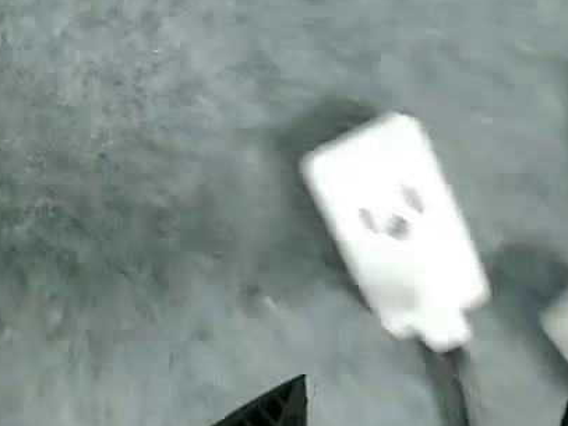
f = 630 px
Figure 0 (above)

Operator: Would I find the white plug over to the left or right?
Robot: Right
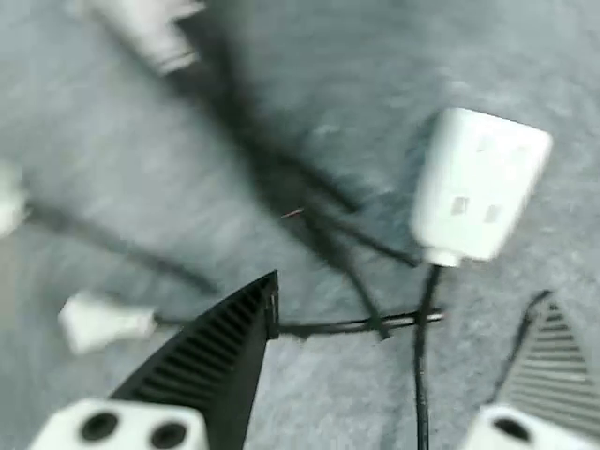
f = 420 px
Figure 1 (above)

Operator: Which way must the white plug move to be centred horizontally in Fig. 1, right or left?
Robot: Left
